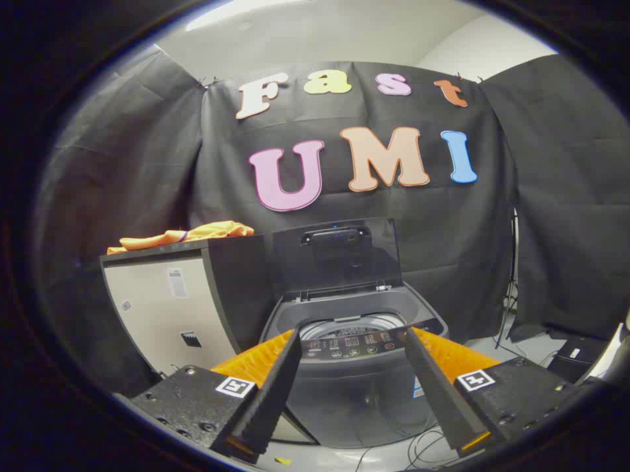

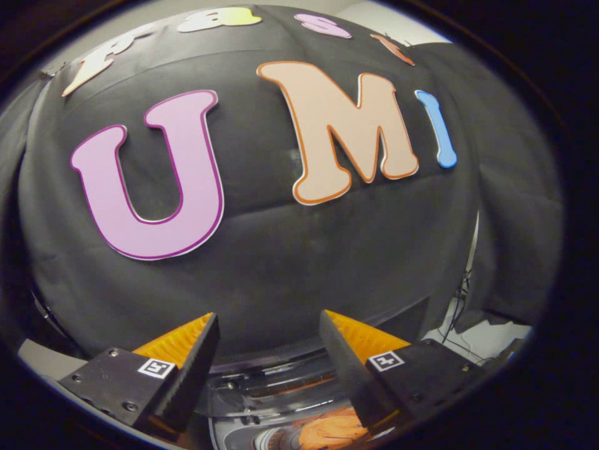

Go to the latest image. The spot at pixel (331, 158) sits 31.0 centimetres from the camera.
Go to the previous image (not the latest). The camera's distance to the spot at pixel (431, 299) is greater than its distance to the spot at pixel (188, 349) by 42.5 centimetres.
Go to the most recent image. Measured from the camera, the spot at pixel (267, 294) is 33.3 centimetres away.
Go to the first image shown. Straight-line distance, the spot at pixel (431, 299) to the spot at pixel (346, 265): 47.8 centimetres.
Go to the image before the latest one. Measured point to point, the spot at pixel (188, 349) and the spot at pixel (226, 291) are 19.9 centimetres apart.
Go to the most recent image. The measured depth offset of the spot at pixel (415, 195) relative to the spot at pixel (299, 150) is 9.8 centimetres.
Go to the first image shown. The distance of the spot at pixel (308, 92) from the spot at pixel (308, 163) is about 43.0 centimetres.
